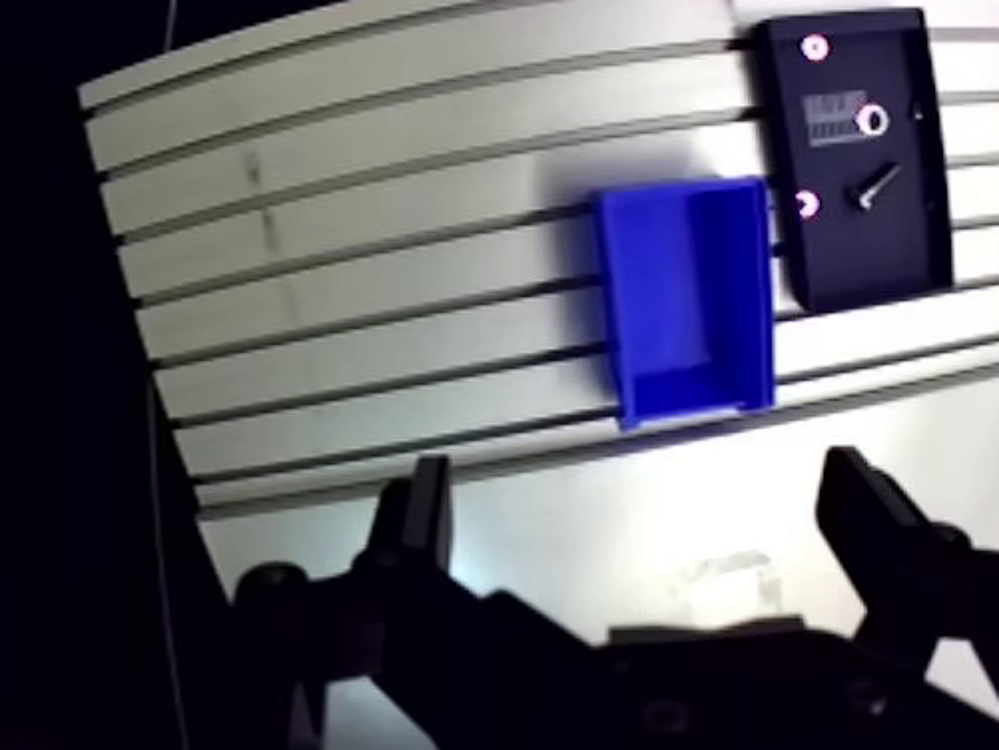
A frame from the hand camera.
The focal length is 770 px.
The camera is fifty-two centimetres above the work surface.
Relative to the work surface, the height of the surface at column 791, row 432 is zero centimetres.
